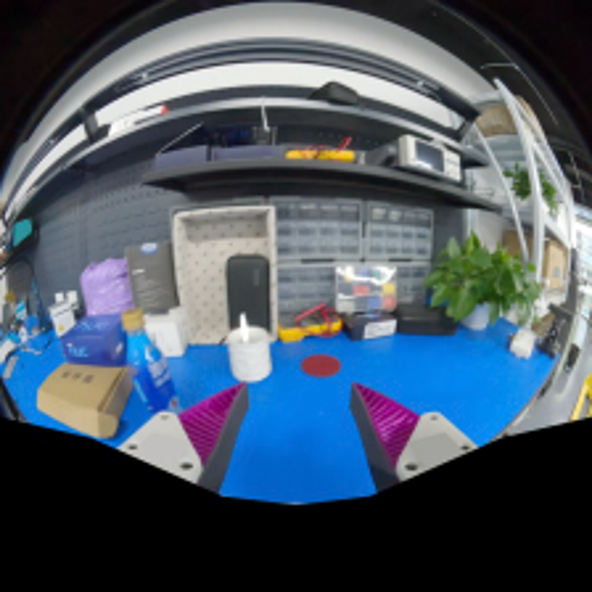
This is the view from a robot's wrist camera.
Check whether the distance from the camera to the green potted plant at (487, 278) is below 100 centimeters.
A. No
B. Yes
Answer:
B
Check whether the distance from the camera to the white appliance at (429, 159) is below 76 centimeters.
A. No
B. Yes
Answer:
B
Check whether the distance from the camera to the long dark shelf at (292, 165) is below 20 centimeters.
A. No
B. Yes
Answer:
A
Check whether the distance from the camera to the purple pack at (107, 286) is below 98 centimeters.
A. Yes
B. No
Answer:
A
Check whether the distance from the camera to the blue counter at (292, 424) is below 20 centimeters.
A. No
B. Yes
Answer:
A
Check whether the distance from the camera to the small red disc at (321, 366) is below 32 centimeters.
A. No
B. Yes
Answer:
A
